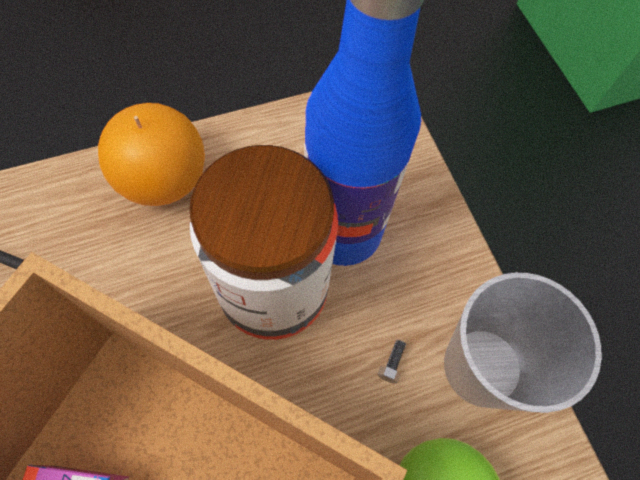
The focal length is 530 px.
Q1. How far does the jar near (265, 238) lie from the point of view of this shot? Use mm. Format: JSON
A1. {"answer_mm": 252}

Q2. How far from the camera would you say the cup near (523, 346) is? Use mm. Format: JSON
A2. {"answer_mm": 349}

Q3. Please identify which of point (397, 134) and the bolt near (392, 363) is nearest the camera. Format: JSON
A3. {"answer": "point (397, 134)"}

